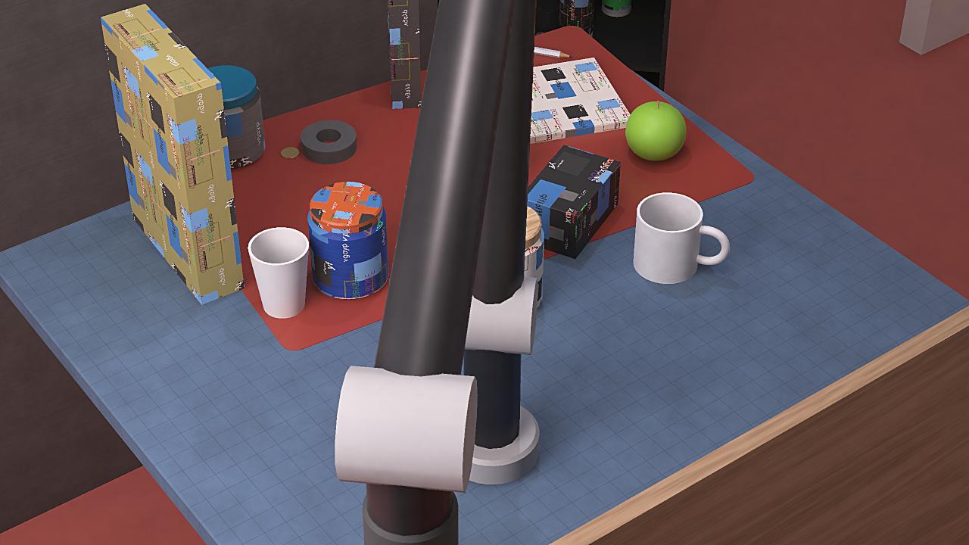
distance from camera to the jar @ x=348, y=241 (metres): 1.92
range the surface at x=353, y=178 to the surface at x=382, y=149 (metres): 0.07
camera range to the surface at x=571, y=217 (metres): 2.00
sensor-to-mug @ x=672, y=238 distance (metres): 1.96
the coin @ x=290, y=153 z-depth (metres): 2.20
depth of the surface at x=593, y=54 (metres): 2.39
